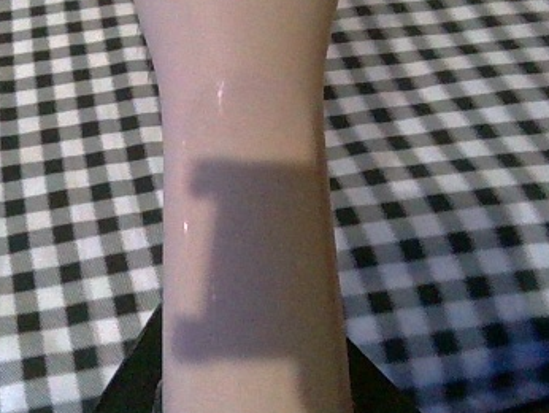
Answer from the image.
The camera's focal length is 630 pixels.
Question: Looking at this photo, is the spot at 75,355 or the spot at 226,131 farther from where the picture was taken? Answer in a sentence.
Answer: Of the spot at 75,355 and the spot at 226,131, the one sitting further away is the spot at 75,355.

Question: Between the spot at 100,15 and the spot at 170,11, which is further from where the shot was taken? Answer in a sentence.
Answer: Of the spot at 170,11 and the spot at 100,15, the one with the larger depth is the spot at 100,15.

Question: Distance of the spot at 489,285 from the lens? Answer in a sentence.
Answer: Looking through the camera, the spot at 489,285 is about 25.9 centimeters away.

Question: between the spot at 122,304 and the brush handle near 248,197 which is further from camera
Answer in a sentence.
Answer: Between the spot at 122,304 and the brush handle near 248,197, the one lying at greater depth is the spot at 122,304.

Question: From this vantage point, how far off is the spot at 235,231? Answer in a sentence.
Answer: The depth of the spot at 235,231 is 7.6 centimeters.

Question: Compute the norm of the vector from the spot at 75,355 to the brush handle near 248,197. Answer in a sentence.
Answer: From the spot at 75,355 to the brush handle near 248,197 it is 17.9 centimeters.

